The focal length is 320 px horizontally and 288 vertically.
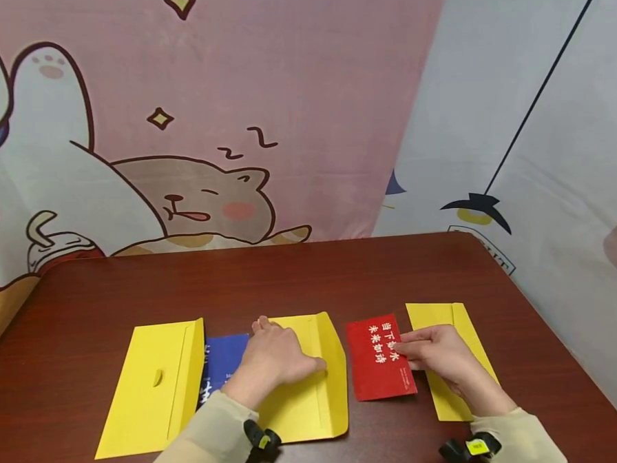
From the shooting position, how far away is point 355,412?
19.19 inches

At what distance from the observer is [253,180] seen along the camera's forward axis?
616 millimetres

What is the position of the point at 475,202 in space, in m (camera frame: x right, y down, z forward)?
(0.375, -0.072, 0.741)

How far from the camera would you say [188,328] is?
596 millimetres

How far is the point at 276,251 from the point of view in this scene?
2.531 feet

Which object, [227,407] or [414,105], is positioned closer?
[227,407]

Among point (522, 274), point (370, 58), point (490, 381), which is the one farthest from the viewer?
point (522, 274)

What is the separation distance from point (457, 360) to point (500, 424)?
0.284 ft

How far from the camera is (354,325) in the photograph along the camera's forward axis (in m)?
0.59

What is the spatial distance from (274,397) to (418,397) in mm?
222

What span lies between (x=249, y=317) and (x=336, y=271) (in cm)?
22.0

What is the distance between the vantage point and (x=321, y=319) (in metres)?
0.60

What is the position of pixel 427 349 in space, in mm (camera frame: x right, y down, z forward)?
(172, 189, 477)

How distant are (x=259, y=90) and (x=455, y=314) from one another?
1.820 feet

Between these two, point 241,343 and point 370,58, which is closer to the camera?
point 370,58

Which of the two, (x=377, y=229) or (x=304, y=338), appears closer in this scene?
(x=304, y=338)

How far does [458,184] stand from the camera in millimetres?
709

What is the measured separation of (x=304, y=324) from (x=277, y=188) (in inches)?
11.54

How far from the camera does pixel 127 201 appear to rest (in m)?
0.63

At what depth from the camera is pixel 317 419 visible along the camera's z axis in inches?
18.42

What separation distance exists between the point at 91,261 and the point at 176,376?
1.318ft

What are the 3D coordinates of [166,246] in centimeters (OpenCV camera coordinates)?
(-33.5, 4.0, 75.5)

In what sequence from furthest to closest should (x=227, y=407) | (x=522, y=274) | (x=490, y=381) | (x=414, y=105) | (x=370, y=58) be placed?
(x=522, y=274) → (x=414, y=105) → (x=370, y=58) → (x=490, y=381) → (x=227, y=407)
